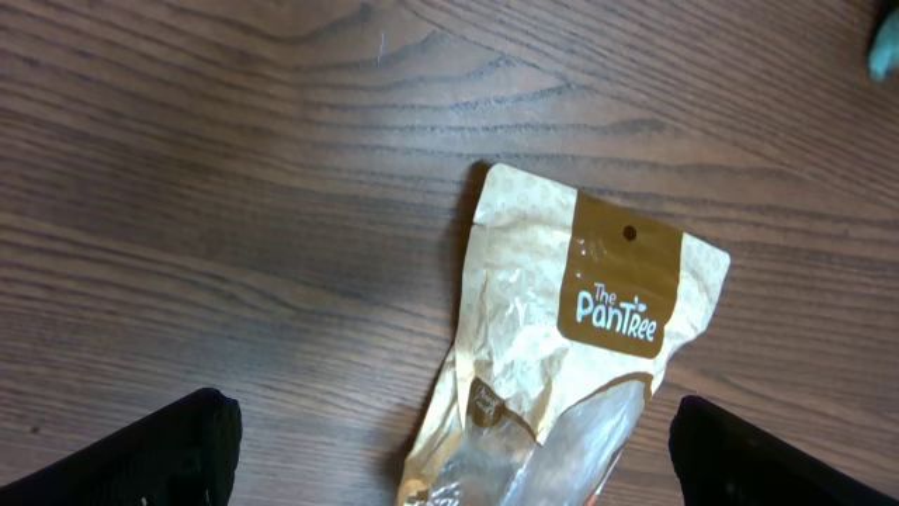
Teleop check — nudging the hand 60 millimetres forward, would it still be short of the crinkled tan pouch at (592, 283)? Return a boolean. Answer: True
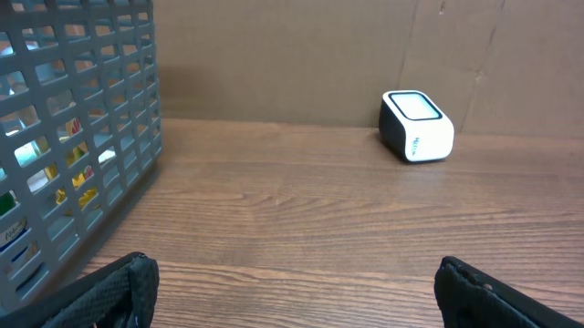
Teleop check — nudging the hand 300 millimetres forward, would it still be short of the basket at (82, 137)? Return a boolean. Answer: False
